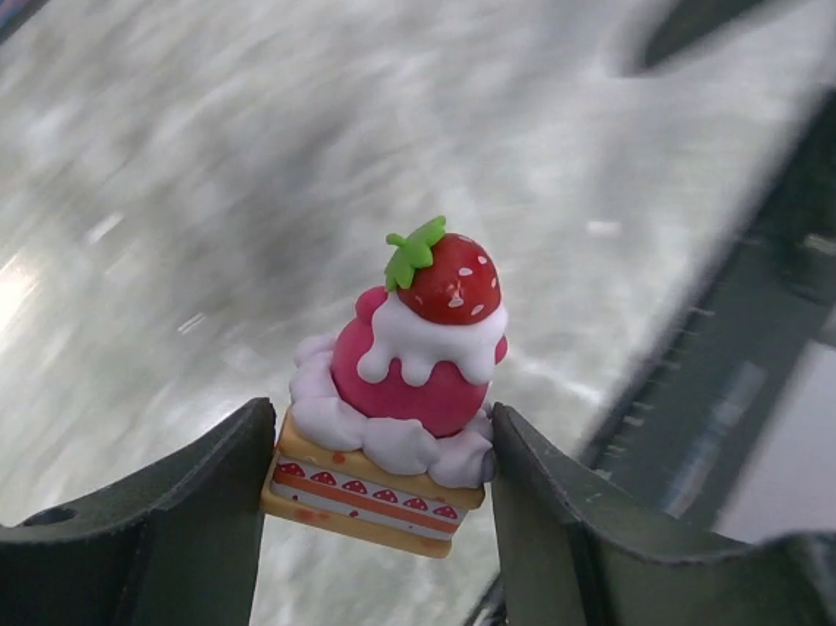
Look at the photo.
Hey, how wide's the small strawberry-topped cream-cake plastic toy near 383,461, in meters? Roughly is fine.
Looks like 0.05 meters.
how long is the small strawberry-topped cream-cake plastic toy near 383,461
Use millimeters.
close to 74 millimeters
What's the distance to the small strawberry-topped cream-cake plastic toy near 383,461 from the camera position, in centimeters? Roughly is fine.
I'd say 12 centimeters.
